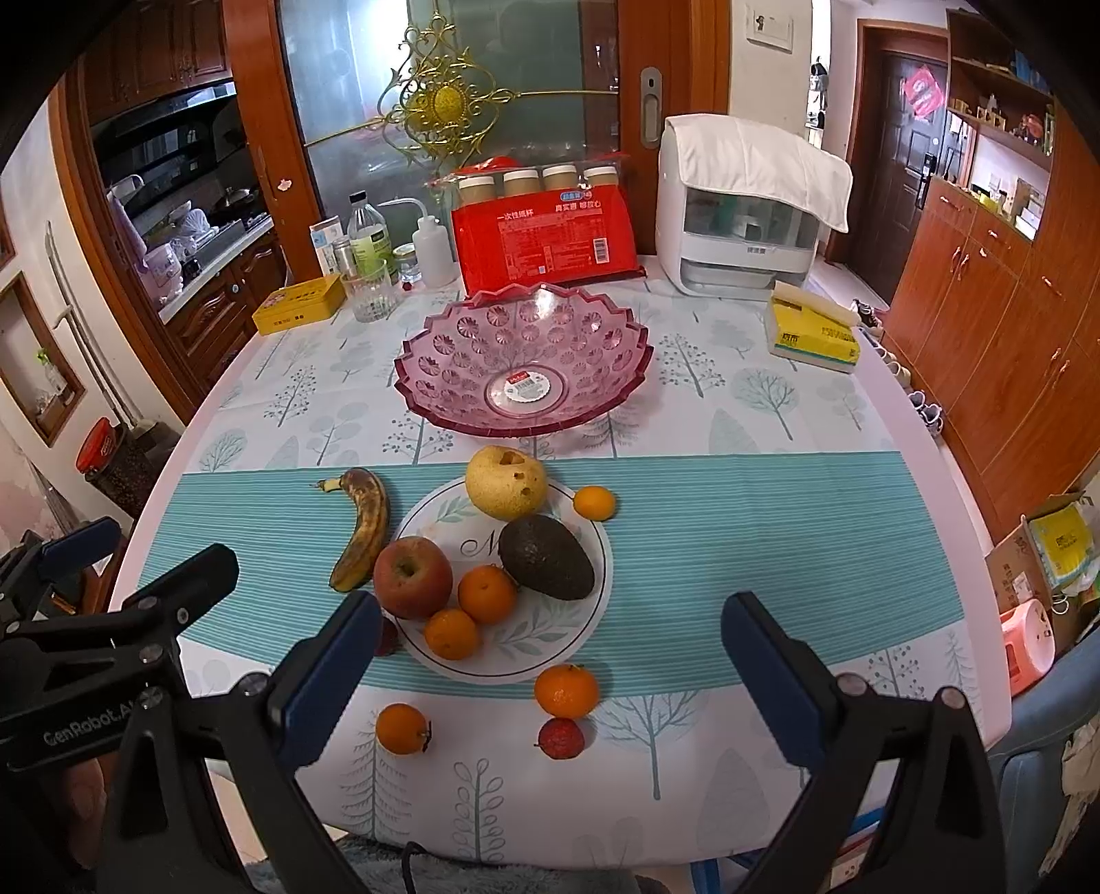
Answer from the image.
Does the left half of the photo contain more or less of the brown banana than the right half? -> more
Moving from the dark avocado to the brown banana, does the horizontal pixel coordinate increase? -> no
